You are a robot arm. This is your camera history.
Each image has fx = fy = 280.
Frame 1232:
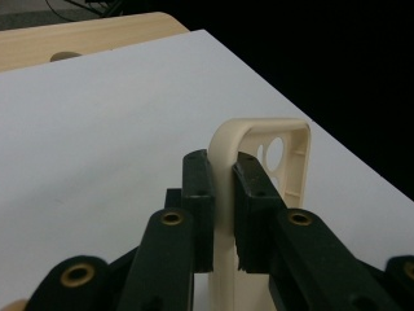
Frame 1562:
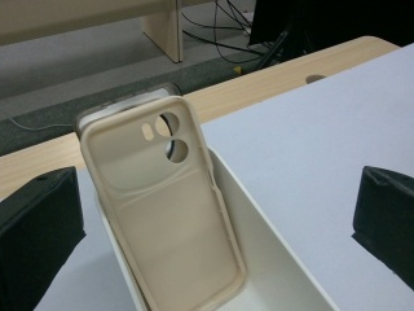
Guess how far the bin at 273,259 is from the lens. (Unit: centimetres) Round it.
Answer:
19
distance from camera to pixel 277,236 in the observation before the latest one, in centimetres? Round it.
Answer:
7
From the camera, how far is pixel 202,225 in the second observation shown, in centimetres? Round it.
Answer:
22
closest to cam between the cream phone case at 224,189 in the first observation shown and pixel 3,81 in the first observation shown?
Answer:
cream phone case at 224,189 in the first observation shown
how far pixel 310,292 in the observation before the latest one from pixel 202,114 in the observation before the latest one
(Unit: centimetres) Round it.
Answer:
31
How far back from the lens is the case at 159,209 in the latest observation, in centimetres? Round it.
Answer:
21
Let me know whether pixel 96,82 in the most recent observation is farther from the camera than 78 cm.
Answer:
yes
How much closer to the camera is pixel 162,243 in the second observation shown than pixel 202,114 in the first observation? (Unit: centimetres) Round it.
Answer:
15
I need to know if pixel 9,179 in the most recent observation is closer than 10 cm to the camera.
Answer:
no
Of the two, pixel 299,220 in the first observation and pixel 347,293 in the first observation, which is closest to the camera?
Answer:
pixel 347,293 in the first observation
